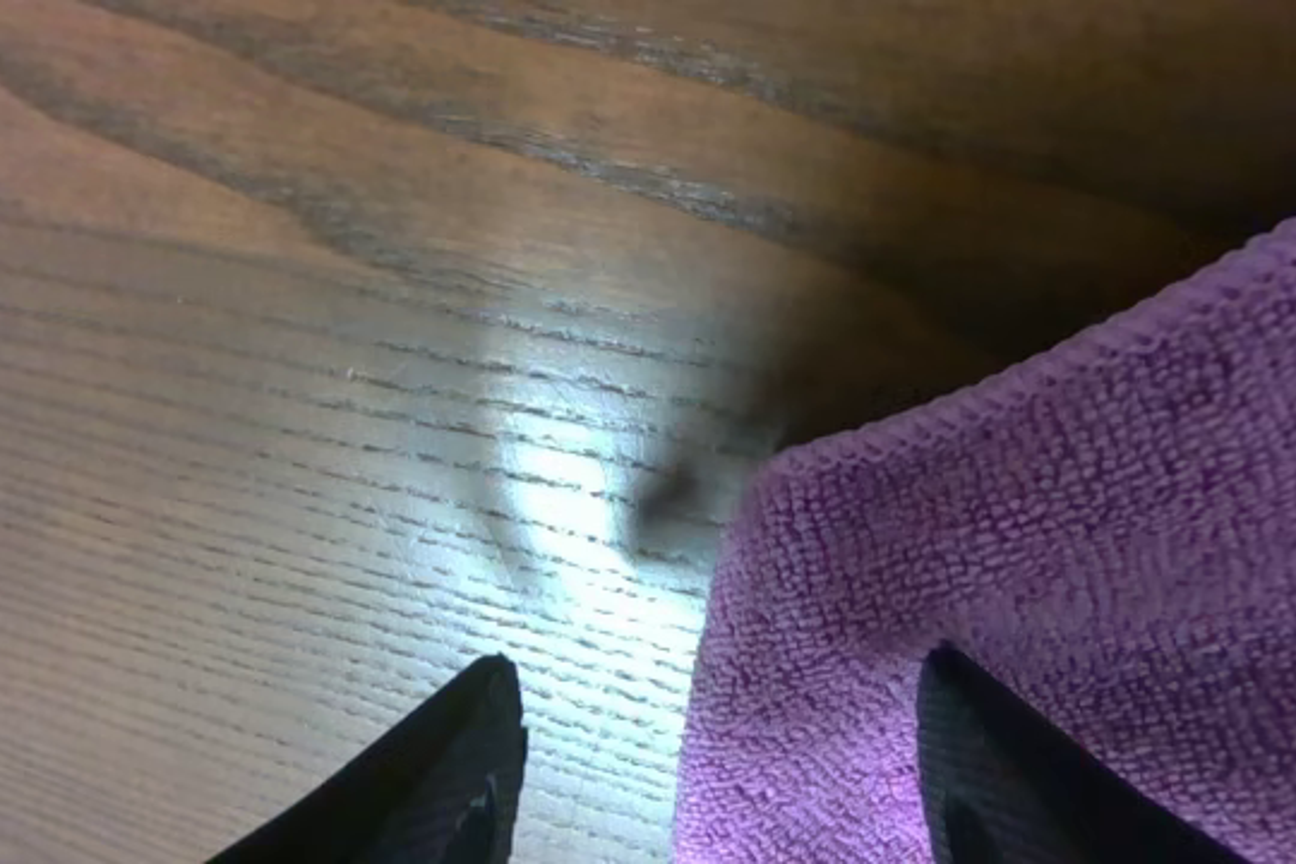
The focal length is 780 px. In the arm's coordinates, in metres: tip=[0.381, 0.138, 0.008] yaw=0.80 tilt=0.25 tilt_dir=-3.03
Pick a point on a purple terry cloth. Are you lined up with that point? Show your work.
Purple terry cloth: pixel (1172, 517)
Where the gripper would land: (714, 690)
Offset right in the image ≈ 0.049 m
Offset up in the image ≈ 0.028 m
Image right, in the arm's axes = (cos(yaw), sin(yaw)) = (cos(0.80), sin(0.80)) = (0.697, 0.717)
Image up, in the arm's axes = (-sin(yaw), cos(yaw)) = (-0.717, 0.697)
Move = offset right * image right + offset up * image up = 0.049 * (0.697, 0.717) + 0.028 * (-0.717, 0.697) = (0.014, 0.055) m
Target = tip + move = (0.381, 0.138) + (0.014, 0.055) = (0.395, 0.193) m
Length of the move = sqrt(0.014^2 + 0.055^2) = 0.057 m
Lined up (within 0.02 m)? 0.057 >= 0.02, so no
